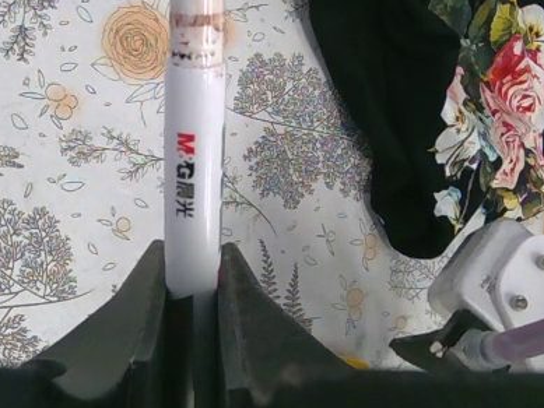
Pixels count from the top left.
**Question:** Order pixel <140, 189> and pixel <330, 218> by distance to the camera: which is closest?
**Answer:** pixel <140, 189>

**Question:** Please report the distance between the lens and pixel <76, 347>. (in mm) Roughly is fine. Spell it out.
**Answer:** eighty millimetres

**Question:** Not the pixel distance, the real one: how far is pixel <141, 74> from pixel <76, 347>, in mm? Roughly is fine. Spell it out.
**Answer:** two hundred thirty-nine millimetres

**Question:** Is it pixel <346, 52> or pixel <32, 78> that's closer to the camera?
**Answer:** pixel <32, 78>

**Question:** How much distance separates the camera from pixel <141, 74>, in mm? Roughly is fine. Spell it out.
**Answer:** three hundred millimetres

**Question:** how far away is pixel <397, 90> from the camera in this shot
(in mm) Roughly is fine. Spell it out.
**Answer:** three hundred sixty-three millimetres

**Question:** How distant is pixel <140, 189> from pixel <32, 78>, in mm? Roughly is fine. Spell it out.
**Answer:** seventy-five millimetres

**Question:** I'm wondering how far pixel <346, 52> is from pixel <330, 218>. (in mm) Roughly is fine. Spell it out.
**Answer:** ninety-nine millimetres

